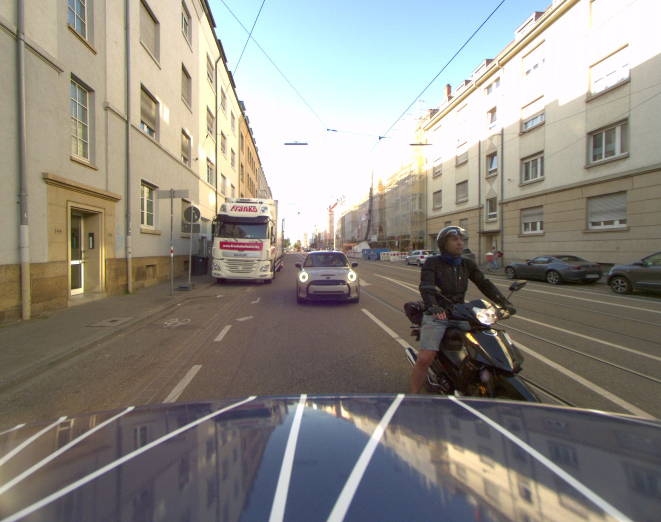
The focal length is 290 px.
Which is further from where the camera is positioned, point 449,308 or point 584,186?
point 584,186

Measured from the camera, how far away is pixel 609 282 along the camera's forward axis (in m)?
10.9

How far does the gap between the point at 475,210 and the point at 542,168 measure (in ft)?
20.3

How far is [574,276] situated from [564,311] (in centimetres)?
569

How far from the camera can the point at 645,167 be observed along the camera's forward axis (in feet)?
43.3

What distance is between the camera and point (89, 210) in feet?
22.5

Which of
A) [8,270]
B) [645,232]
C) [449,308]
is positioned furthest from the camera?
[645,232]

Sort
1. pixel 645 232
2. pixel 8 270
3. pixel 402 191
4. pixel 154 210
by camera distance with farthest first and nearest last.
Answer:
pixel 402 191
pixel 645 232
pixel 154 210
pixel 8 270

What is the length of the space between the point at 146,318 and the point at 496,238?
923 inches

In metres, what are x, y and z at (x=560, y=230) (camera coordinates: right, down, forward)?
(12.43, -1.70, 17.03)

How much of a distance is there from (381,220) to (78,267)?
4251 centimetres

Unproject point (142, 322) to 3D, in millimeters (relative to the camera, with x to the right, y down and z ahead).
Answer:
(-4098, 1332, 5909)

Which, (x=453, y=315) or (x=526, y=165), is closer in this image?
(x=453, y=315)

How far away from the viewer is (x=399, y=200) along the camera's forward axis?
115 ft

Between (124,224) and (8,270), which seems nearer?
(8,270)

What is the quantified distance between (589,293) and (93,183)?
16.9m

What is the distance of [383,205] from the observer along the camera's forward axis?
46181 mm

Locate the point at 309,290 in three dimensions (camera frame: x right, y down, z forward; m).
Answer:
(-0.59, 0.74, 7.32)

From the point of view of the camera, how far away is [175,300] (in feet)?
27.1

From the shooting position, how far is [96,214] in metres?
7.10

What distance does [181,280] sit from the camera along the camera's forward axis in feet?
41.8

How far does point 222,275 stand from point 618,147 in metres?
18.7

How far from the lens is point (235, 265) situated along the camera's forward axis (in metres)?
11.1
